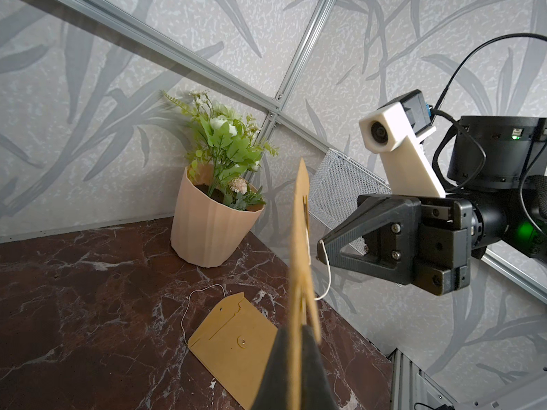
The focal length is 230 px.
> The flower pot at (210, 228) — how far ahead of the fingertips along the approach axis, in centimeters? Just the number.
36.7
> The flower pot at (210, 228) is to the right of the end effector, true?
No.
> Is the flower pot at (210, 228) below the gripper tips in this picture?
No.
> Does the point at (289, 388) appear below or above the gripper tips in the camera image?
Below.
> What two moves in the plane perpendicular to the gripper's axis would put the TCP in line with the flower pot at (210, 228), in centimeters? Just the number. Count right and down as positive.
(-18.3, 17.9)
